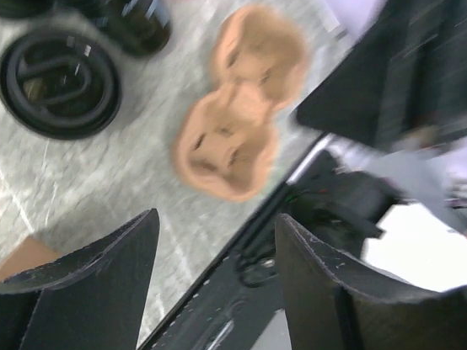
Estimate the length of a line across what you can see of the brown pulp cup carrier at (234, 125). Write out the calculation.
True size: about 21.3 cm
Opposite edges: (208, 192), (279, 15)
Apparent size = sqrt((279 - 208)^2 + (192 - 15)^2) = 191 px
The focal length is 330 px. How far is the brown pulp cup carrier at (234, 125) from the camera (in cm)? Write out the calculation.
Depth = focal length * true size / apparent size = 330 * 21.3 / 191 = 36.8 cm
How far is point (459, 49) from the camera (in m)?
0.142
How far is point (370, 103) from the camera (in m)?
0.181
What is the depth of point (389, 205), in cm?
33.1
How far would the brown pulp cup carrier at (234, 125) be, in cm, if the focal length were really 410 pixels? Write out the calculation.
Depth = focal length * true size / apparent size = 410 * 21.3 / 191 = 45.7 cm
